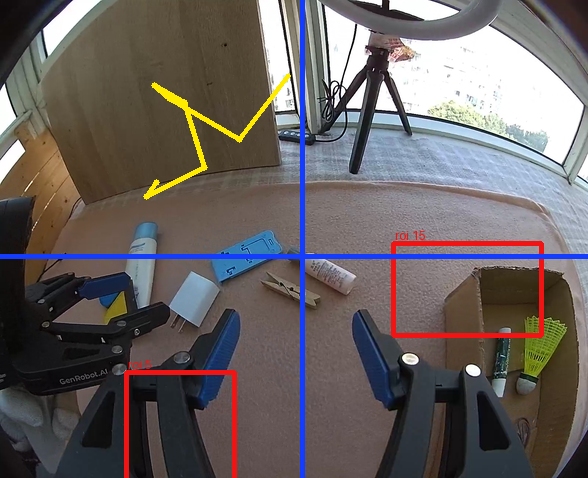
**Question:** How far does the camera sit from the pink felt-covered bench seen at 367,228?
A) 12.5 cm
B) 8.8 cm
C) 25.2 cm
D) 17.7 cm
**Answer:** C) 25.2 cm

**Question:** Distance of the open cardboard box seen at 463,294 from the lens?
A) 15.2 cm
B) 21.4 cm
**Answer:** A) 15.2 cm

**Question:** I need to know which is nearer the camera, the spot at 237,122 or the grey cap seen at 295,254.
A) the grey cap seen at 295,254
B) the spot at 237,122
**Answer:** A) the grey cap seen at 295,254

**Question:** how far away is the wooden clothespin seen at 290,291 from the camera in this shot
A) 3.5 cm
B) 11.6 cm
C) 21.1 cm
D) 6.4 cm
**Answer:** C) 21.1 cm

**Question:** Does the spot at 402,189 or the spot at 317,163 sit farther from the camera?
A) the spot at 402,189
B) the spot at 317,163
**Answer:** B) the spot at 317,163

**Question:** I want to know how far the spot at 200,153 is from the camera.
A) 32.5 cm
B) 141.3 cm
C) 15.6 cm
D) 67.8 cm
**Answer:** A) 32.5 cm

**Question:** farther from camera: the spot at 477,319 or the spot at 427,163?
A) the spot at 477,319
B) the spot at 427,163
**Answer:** B) the spot at 427,163

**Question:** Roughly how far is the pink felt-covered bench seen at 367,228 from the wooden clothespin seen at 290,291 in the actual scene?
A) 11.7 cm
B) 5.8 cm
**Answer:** A) 11.7 cm

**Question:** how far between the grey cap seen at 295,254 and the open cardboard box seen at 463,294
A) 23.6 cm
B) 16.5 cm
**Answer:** B) 16.5 cm

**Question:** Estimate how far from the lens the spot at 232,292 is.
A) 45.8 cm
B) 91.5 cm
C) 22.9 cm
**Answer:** C) 22.9 cm

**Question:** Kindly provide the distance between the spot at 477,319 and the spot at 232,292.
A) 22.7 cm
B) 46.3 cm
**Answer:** A) 22.7 cm

